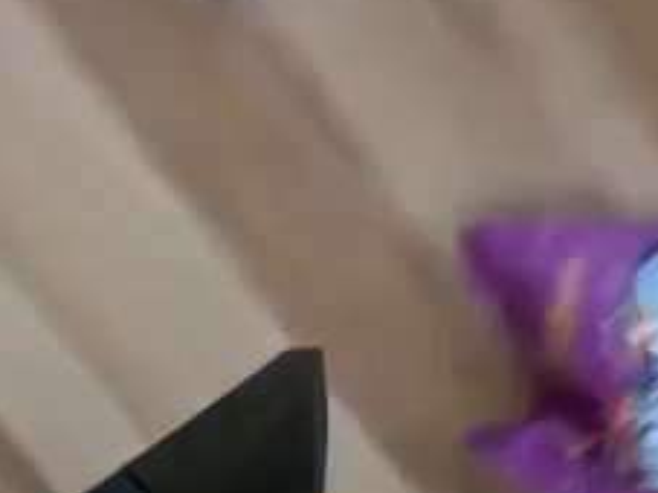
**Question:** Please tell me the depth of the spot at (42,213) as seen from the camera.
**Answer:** Around 233 mm

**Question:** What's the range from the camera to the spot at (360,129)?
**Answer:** Around 203 mm

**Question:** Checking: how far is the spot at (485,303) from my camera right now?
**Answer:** Around 209 mm

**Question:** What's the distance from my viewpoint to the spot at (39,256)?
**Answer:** Around 238 mm

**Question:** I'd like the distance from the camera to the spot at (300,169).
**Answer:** Around 210 mm

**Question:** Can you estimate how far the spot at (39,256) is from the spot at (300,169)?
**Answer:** Around 73 mm

